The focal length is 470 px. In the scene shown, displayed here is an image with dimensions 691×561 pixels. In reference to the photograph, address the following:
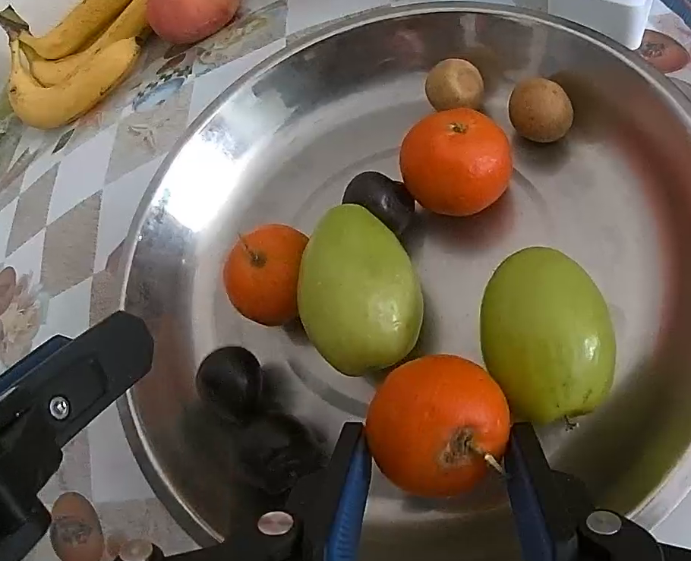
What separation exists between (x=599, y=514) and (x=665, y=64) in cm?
20.9

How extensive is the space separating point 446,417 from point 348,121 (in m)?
0.154

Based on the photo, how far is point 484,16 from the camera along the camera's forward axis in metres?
0.173

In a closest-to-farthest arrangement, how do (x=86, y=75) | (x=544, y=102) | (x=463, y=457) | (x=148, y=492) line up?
(x=463, y=457)
(x=544, y=102)
(x=148, y=492)
(x=86, y=75)

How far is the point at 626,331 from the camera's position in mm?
131

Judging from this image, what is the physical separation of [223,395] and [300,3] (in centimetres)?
25.9

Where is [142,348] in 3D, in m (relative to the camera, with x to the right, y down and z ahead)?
(-0.059, 0.018, 0.123)

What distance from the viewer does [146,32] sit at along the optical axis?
1.102 ft

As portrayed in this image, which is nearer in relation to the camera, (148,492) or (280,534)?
(280,534)

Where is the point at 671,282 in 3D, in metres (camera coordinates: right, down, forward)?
(0.105, -0.001, 0.125)

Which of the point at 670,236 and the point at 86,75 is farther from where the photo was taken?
the point at 86,75

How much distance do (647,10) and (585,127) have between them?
0.091 metres

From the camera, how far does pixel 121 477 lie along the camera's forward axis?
0.186 m

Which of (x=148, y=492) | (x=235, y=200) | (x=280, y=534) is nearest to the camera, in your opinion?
(x=280, y=534)

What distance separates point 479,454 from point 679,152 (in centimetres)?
12.2

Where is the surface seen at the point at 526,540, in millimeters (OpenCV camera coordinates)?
(35, 52, 78)

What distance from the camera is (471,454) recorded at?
98mm

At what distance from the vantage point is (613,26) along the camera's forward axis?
0.563ft

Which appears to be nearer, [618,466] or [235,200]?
[618,466]

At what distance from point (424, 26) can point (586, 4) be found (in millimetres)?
79

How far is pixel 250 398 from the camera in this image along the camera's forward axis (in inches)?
6.05

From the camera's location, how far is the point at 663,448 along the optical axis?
0.096 metres

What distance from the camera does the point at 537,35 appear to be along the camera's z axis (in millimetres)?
163
